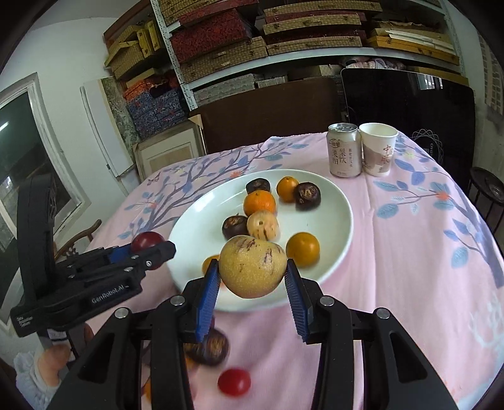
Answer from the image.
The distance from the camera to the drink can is 29.5 cm.
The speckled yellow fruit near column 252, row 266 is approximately 3.8 cm in width.
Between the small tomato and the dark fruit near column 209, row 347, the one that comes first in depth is the small tomato.
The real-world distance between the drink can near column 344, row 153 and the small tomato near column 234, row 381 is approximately 34.7 cm.
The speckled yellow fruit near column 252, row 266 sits 10.3 cm from the camera.
